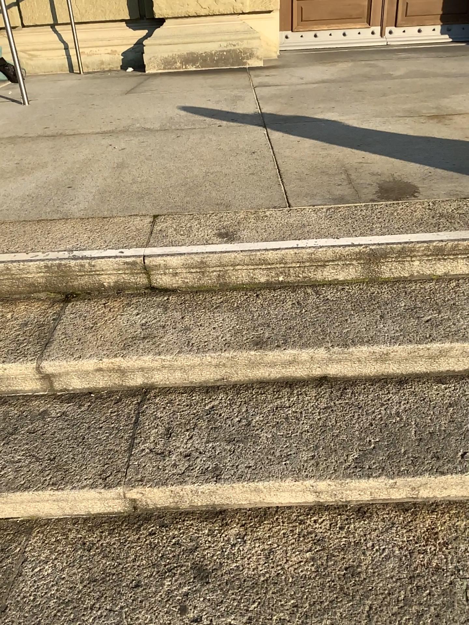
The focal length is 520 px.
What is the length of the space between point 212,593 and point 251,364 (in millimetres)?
549

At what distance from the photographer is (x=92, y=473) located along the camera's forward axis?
120 cm

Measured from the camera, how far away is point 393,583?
1.09 metres

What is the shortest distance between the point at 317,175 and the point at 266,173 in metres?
0.22

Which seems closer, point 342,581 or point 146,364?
point 342,581

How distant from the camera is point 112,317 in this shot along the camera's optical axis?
60.3 inches

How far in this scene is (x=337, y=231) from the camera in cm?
164

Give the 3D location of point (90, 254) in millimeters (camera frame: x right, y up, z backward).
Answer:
(-428, 155, -1551)

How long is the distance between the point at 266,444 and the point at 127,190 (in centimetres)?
128

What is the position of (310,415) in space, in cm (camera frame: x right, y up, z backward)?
(20, -28, -134)

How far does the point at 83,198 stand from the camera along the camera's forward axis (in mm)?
2051

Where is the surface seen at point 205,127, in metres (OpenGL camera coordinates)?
(-0.17, 1.05, -3.06)

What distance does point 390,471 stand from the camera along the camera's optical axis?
3.85 feet

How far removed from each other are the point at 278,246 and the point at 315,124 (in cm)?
169

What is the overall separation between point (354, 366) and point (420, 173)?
110 centimetres

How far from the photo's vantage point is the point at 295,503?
1.23m

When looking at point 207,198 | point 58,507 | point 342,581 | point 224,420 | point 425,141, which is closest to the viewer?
point 342,581

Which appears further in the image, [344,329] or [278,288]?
[278,288]

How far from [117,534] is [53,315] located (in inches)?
26.3

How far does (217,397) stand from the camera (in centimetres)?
141

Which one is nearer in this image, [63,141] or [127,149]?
[127,149]

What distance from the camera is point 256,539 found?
1.19m

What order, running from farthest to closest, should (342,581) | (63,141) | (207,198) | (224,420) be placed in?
1. (63,141)
2. (207,198)
3. (224,420)
4. (342,581)
